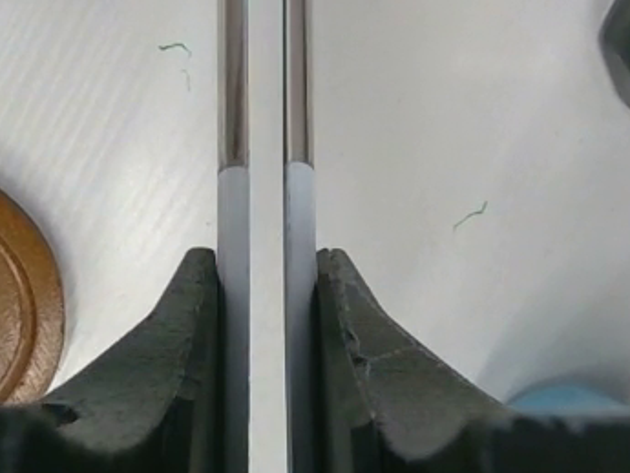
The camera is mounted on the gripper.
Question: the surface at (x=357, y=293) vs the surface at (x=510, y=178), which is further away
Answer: the surface at (x=510, y=178)

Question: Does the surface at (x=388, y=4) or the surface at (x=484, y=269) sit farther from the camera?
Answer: the surface at (x=484, y=269)

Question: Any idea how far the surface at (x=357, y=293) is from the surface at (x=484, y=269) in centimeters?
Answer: 22 cm

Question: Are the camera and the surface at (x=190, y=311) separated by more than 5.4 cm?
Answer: yes

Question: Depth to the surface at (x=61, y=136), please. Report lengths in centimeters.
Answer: 25 cm

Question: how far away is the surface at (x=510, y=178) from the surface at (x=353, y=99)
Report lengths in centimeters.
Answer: 8 cm

